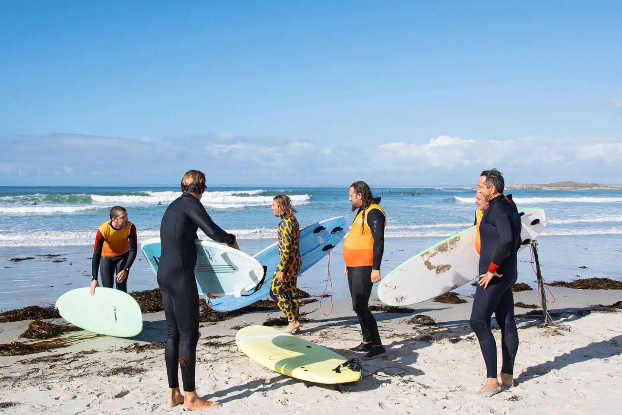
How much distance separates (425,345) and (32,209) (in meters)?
24.9

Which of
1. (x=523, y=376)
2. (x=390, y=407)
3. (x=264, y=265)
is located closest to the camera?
(x=390, y=407)

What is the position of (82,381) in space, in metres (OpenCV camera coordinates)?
(-1.86, 1.42, 3.62)

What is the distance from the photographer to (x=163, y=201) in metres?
32.7

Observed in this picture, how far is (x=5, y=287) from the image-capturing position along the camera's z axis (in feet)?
24.0

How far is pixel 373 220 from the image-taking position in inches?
157

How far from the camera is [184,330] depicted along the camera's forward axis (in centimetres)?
300

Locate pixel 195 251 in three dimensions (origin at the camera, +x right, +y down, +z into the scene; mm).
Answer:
(-786, 301, 3027)

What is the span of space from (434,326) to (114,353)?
361cm

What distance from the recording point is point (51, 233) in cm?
1459

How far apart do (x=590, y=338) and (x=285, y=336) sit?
3.29 meters

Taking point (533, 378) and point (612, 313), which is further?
point (612, 313)

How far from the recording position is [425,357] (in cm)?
426

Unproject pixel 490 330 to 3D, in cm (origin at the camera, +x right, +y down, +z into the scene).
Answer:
(134, 92, 333)

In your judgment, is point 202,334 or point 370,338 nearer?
point 370,338

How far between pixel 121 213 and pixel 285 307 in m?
2.08

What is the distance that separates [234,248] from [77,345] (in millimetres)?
2538

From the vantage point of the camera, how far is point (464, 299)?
6.84 metres

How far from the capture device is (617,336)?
484 centimetres

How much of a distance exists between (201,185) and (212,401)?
5.19 ft

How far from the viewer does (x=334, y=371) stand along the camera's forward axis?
350cm

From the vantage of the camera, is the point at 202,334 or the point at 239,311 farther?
the point at 239,311

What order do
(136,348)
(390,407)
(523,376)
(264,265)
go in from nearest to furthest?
1. (390,407)
2. (523,376)
3. (136,348)
4. (264,265)
